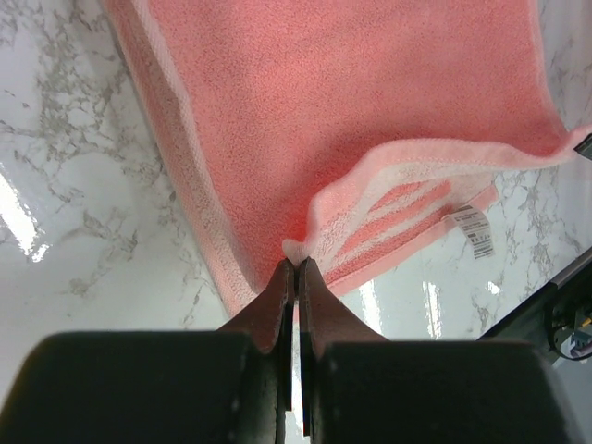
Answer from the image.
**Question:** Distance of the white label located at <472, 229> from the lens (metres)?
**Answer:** Estimated at 0.27 metres.

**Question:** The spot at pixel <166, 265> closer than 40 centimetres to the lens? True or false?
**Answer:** True

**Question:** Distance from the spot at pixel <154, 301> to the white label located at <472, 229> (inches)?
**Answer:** The distance is about 9 inches.

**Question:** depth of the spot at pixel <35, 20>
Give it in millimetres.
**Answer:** Around 135 millimetres.

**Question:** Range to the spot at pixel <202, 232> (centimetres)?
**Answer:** Around 18 centimetres.

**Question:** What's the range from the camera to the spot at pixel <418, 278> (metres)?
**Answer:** Estimated at 0.28 metres.

